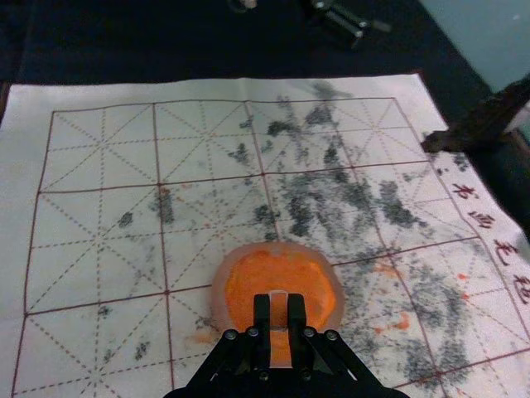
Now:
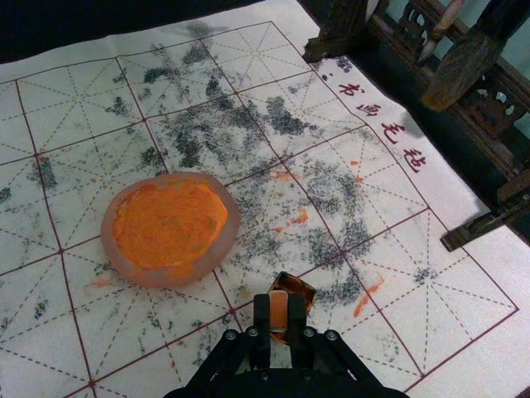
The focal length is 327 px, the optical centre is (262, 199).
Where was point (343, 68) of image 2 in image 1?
[458, 166]
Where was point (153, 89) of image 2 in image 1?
[275, 144]
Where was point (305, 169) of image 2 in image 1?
[412, 270]
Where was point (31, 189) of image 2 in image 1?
[150, 219]
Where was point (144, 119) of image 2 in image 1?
[263, 174]
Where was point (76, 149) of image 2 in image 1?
[196, 188]
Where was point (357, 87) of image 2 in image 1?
[471, 191]
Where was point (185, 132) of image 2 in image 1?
[299, 197]
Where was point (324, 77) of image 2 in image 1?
[439, 171]
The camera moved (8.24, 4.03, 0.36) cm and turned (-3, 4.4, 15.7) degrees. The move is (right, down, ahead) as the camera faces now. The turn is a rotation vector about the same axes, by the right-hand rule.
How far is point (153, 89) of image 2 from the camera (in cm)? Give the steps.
Match in image 1: (275, 144)
Lens distortion: small
With the camera's turn undone = (275, 144) rotated by (3, -4.4, -15.7) degrees = (232, 128)
Shift in x = 232 − 153 = 79 px
Pixels from centre = 232 − 262 = -30 px
Depth = (focal length × move right − pixels from centre × move ahead) / shift = (327 × 8.24 − (-30) × 0.36) / 79 = (2694.48 − (-10.8)) / 79 = 2705.28 / 79 = 34.2 cm
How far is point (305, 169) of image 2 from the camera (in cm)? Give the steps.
Match in image 1: (412, 270)
Lens distortion: small
With the camera's turn undone = (412, 270) rotated by (3, -4.4, -15.7) degrees = (393, 212)
Shift in x = 393 − 305 = 88 px
Pixels from centre = 393 − 262 = 131 px
Depth = (focal length × move right − pixels from centre × move ahead) / shift = (327 × 8.24 − 131 × 0.36) / 88 = (2694.48 − 47.16) / 88 = 2647.32 / 88 = 30.1 cm
